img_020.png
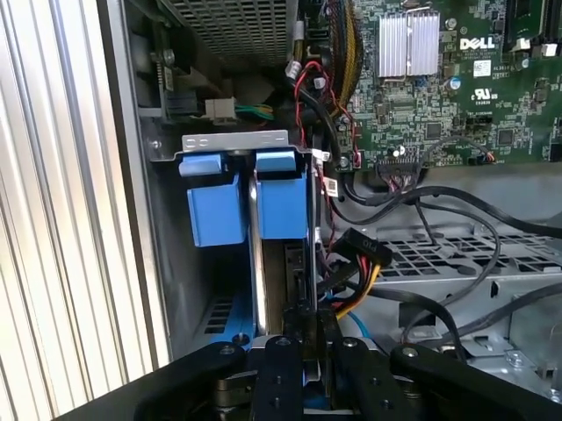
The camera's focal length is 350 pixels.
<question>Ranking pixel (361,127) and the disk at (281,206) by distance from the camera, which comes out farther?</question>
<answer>Pixel (361,127)</answer>
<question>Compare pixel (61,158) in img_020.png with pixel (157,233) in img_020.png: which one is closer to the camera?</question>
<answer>Pixel (157,233) in img_020.png</answer>
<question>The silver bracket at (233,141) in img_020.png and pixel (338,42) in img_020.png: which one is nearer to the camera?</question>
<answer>The silver bracket at (233,141) in img_020.png</answer>
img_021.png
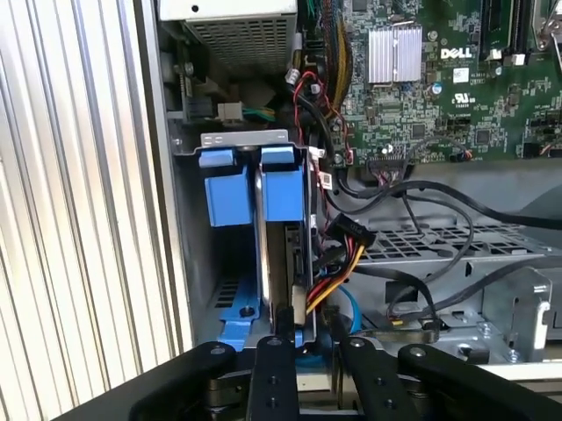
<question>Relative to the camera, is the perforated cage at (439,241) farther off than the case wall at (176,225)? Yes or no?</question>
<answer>Yes</answer>
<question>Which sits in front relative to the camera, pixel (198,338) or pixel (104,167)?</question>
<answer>Pixel (198,338)</answer>
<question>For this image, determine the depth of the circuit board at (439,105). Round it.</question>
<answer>About 30cm</answer>
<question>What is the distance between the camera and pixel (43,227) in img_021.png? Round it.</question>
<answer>About 34cm</answer>
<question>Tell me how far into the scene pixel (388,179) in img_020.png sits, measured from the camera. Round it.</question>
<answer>About 28cm</answer>
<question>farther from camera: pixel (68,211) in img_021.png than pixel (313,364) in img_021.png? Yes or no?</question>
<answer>Yes</answer>
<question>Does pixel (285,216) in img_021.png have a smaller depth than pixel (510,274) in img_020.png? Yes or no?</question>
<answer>Yes</answer>
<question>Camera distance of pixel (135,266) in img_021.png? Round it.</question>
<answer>About 35cm</answer>
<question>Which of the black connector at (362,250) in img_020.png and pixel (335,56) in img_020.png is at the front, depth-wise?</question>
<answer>The black connector at (362,250) in img_020.png</answer>
